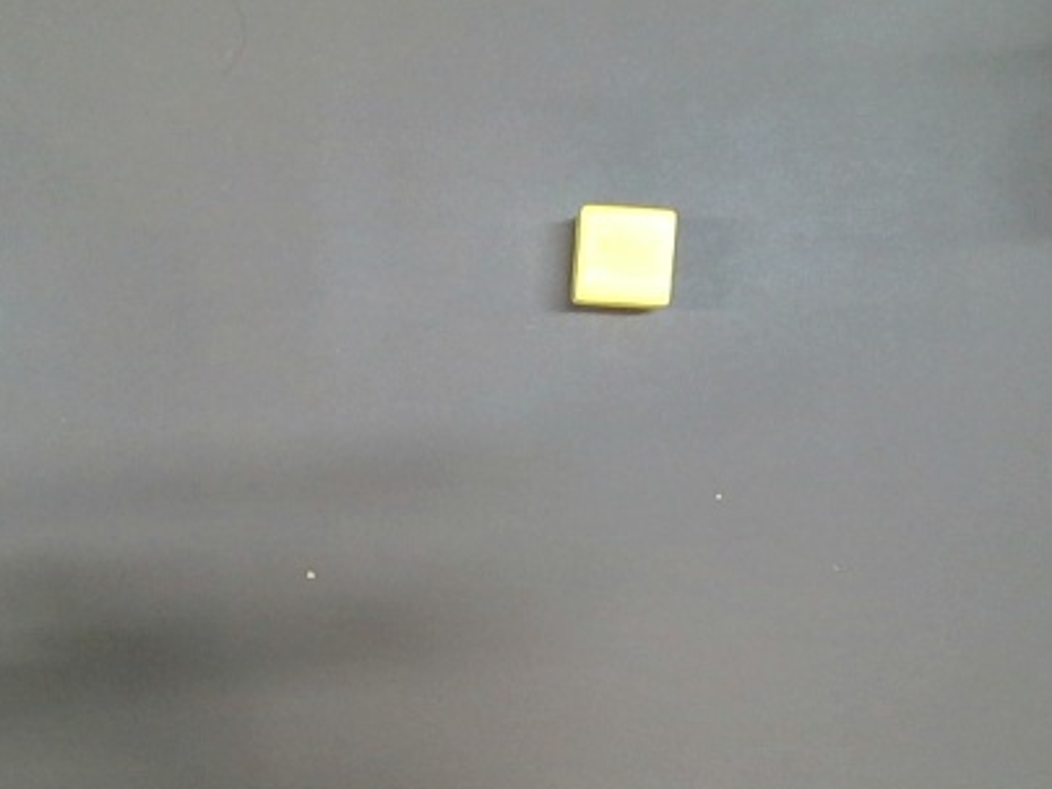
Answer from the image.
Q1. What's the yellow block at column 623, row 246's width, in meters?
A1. About 0.051 meters, judging by the image.

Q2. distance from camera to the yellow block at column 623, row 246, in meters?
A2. Approximately 0.530 meters.

